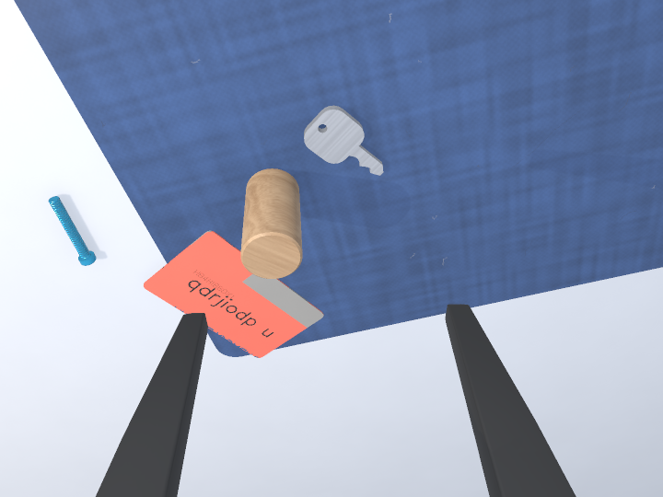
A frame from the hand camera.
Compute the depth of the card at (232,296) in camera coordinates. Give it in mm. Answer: 297
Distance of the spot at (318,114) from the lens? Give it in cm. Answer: 23.3
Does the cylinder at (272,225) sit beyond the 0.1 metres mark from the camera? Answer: yep
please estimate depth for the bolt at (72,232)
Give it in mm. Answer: 257
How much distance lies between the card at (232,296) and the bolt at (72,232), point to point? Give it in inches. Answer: 3.4
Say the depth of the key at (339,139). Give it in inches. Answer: 9.4
